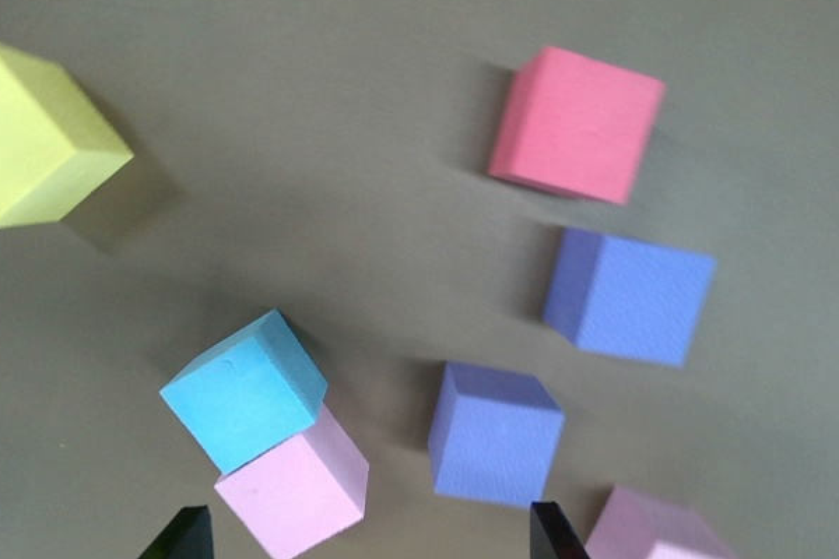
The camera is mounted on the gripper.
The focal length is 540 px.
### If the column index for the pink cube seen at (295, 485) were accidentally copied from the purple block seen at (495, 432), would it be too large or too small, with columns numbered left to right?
too large

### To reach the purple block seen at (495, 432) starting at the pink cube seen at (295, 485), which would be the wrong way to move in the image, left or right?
left

